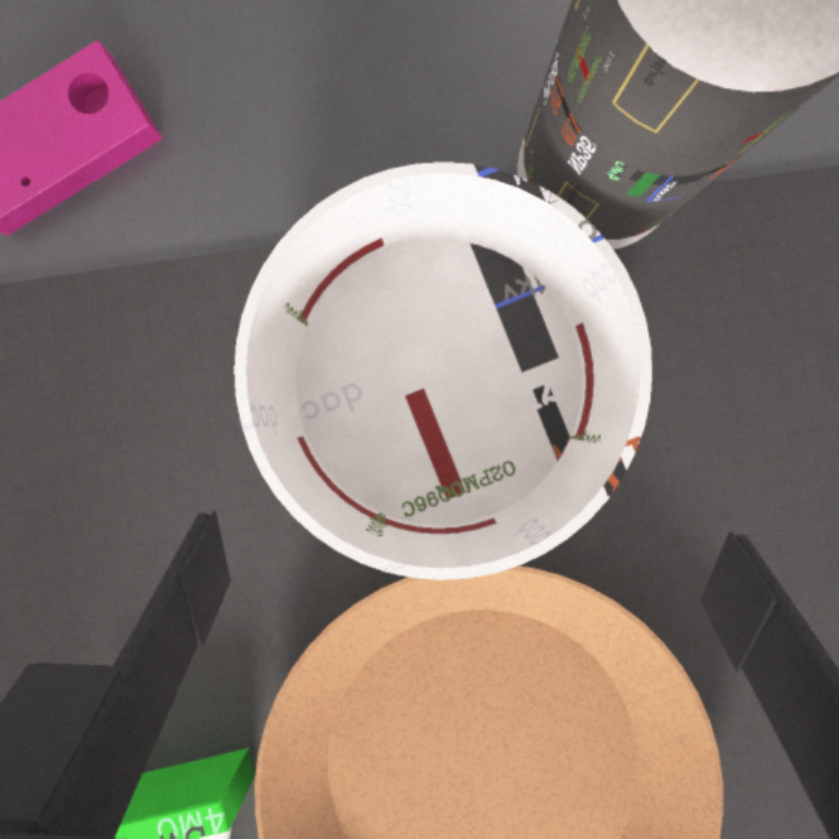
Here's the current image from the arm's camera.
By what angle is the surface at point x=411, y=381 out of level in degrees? 0°
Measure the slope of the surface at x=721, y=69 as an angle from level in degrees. 90°
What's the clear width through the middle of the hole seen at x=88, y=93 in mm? 17 millimeters
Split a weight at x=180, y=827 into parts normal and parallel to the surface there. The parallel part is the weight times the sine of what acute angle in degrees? 0°
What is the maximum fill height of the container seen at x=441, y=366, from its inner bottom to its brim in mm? 57 millimeters
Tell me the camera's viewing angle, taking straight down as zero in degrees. 1°
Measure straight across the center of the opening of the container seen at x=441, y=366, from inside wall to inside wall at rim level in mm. 129 millimeters
